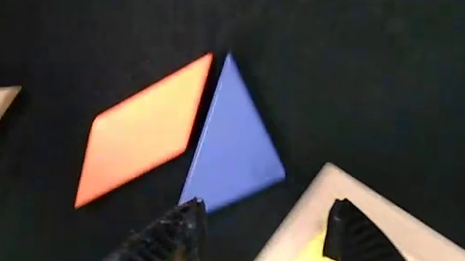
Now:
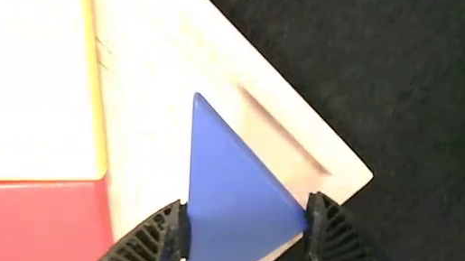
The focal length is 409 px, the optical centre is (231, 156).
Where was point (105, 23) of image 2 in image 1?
hidden
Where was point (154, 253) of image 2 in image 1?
on the gripper
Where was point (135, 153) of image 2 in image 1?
out of view
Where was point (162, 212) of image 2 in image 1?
on the gripper
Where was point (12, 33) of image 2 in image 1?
out of view
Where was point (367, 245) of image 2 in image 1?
on the gripper
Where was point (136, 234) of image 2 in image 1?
on the gripper
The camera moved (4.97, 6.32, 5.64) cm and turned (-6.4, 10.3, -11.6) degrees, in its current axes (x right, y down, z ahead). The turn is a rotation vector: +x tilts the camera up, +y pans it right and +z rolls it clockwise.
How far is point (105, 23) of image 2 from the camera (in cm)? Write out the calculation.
Match in image 1: hidden, so can't triangulate
Depth by eye ~ 11.7 cm
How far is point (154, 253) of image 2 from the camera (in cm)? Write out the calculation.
Match in image 1: it moves with the camera, so can't triangulate
Depth by eye ~ 10.5 cm
